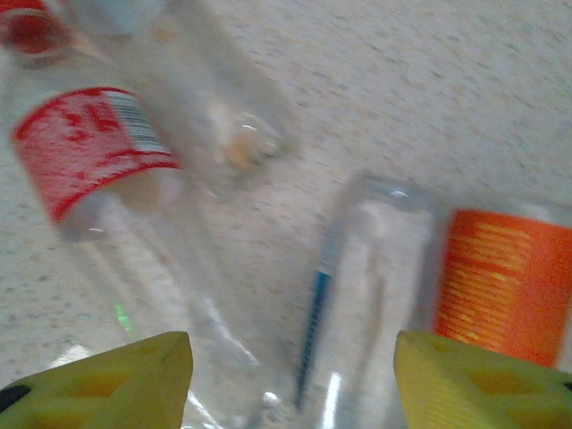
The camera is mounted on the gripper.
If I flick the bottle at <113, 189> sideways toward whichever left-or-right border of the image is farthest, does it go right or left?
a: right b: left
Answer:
a
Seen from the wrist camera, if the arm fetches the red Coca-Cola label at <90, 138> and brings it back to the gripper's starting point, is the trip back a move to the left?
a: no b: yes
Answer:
a
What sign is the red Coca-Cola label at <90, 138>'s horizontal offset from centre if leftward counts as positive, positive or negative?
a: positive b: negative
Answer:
a
